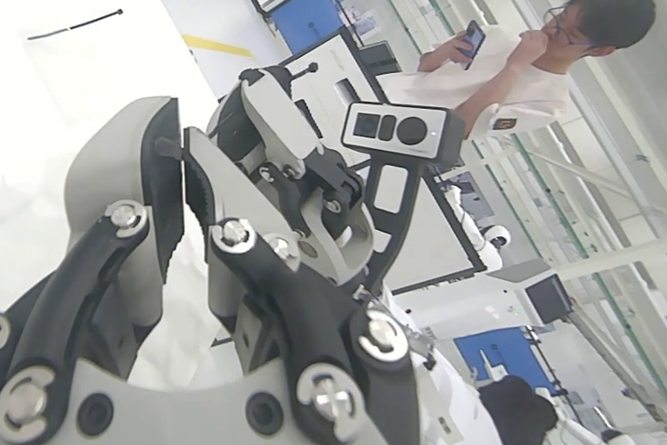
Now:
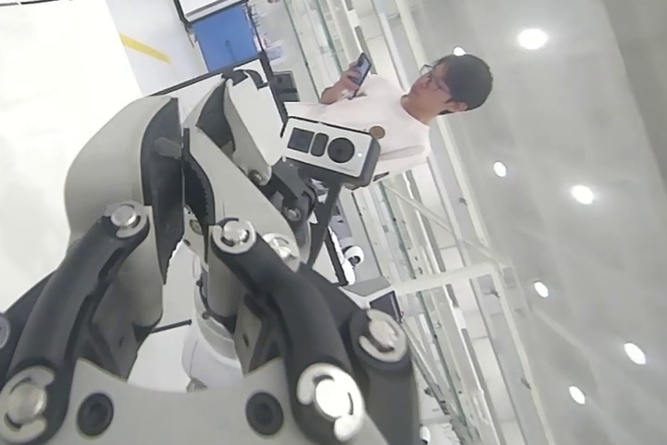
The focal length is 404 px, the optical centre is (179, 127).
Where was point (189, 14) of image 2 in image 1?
[265, 4]
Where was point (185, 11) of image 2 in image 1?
[261, 1]
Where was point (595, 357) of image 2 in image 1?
out of view
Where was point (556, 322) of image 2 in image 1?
out of view
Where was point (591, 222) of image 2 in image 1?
out of view
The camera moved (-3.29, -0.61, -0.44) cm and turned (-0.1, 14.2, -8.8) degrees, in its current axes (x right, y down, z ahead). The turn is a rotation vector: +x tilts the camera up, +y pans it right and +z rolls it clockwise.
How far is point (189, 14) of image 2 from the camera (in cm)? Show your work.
Match in image 1: (265, 4)
Lens distortion: small
With the camera's turn undone = (265, 4) rotated by (0.1, -14.2, 8.8) degrees = (181, 13)
Parallax in x = 181 - 189 = -8 px, too small to triangulate
Depth ~ 410.2 cm
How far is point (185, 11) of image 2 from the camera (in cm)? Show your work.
Match in image 1: (261, 1)
Lens distortion: small
With the camera's turn undone = (261, 1) rotated by (0.1, -14.2, 8.8) degrees = (178, 9)
Parallax in x = 178 - 185 = -7 px, too small to triangulate
Depth ~ 405.7 cm
